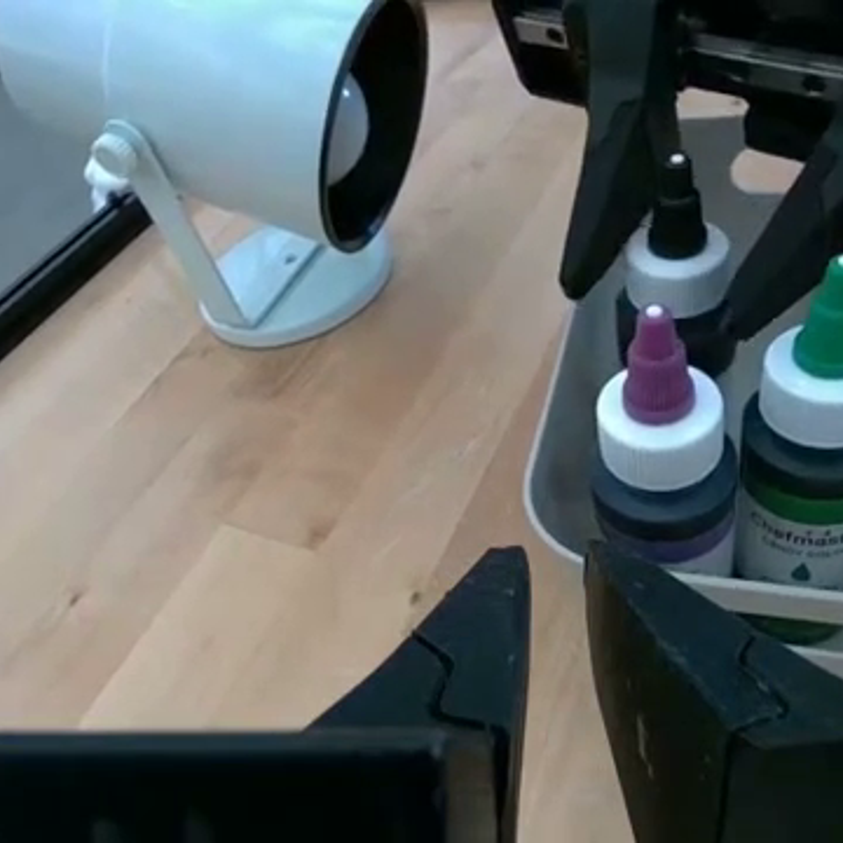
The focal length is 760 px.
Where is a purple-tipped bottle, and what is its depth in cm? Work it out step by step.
Pixel: (668, 457)
Opposite edges: (597, 436), (730, 442)
Size in pixels = √((730 − 597)² + (442 − 436)²) = 133 px
True size ≈ 2.9 cm
Depth = focal length × true size ÷ size in pixels = 760 × 2.9 ÷ 133 = 16.6 cm
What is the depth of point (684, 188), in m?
0.16
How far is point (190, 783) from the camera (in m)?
0.04
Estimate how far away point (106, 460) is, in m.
0.34
